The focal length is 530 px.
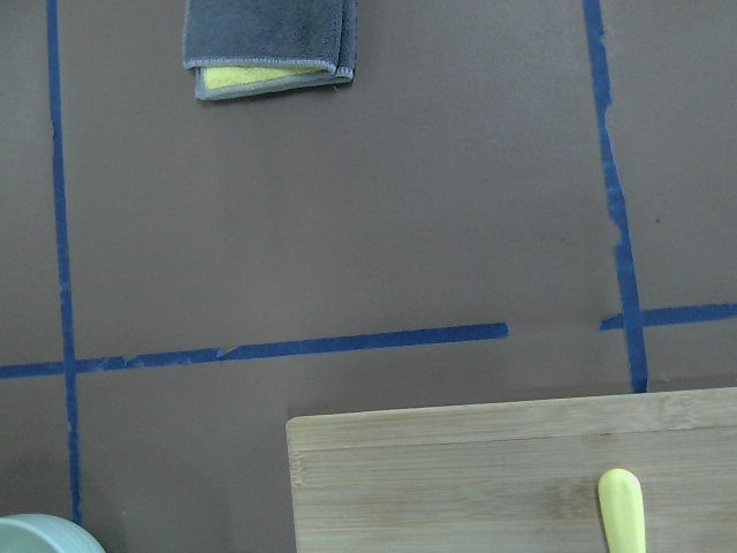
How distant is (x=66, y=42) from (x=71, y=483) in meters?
0.34

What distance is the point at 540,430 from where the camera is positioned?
12.34 inches

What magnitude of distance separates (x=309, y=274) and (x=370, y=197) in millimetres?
67

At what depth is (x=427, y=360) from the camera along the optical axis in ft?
1.13

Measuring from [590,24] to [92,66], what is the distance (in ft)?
1.20

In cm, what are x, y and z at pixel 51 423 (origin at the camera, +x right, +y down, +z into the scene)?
(-24.4, 11.4, 40.6)

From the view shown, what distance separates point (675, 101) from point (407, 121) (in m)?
0.16

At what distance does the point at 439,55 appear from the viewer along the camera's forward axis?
0.36 meters

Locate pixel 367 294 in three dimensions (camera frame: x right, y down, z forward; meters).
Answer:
(-0.001, 0.013, 0.357)

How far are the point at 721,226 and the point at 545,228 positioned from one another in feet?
0.33

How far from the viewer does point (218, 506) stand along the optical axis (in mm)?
371

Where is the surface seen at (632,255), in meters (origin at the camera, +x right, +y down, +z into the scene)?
(0.159, -0.012, 0.322)

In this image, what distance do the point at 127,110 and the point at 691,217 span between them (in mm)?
399

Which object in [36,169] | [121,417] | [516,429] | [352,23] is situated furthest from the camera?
[36,169]

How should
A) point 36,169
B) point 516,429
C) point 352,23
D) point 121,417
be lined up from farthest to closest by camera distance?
point 36,169 → point 121,417 → point 352,23 → point 516,429

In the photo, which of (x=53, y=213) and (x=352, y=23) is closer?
(x=352, y=23)

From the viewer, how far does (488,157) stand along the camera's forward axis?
345 millimetres

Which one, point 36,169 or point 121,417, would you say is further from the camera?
point 36,169

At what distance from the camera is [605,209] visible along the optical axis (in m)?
0.33

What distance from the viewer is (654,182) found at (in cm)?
32.2

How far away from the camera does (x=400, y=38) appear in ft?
1.19

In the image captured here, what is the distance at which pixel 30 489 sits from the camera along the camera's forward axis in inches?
15.98

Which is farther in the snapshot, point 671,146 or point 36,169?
point 36,169
